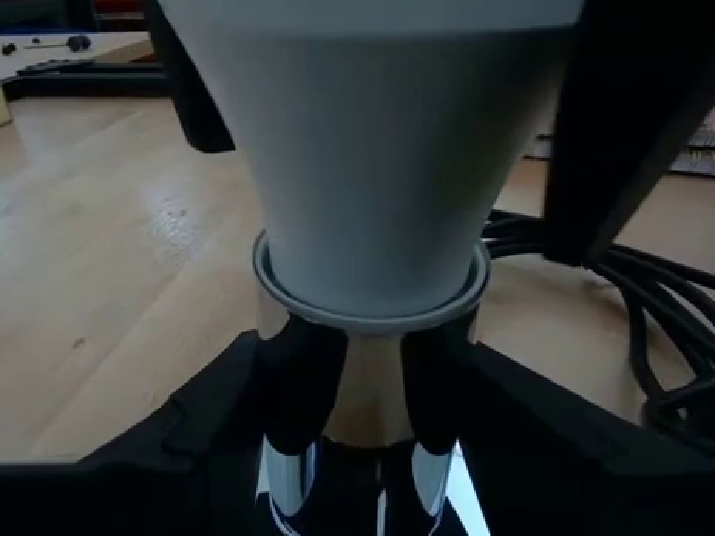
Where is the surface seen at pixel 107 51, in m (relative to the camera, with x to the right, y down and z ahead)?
(-0.362, -0.314, 0.692)

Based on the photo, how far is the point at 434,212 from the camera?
0.06 m

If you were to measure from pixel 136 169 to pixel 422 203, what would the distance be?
305 millimetres

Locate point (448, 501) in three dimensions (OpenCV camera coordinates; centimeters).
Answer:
(2.1, 5.5, 12.0)

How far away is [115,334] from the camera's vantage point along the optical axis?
182 mm

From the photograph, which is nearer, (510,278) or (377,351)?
(377,351)

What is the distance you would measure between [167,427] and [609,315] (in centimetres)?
17.9

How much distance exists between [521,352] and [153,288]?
0.15 meters

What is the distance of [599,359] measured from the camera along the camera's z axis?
17.7 cm

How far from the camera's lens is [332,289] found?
74 mm

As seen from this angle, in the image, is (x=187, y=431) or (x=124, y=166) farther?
(x=124, y=166)

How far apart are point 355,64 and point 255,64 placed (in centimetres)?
1.0

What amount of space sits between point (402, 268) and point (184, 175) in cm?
27.4

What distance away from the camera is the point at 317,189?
60 millimetres

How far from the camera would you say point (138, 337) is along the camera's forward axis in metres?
0.18

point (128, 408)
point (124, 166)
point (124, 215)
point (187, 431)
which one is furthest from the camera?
point (124, 166)

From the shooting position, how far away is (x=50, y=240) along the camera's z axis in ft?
0.79

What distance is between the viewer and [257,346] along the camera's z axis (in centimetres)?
9.2

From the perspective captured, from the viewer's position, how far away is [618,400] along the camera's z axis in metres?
0.16

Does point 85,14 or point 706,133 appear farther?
point 85,14

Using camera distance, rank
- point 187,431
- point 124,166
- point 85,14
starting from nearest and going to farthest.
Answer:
point 187,431
point 124,166
point 85,14

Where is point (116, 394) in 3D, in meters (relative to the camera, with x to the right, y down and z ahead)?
(-0.079, 0.042, 0.157)

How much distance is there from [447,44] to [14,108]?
553mm
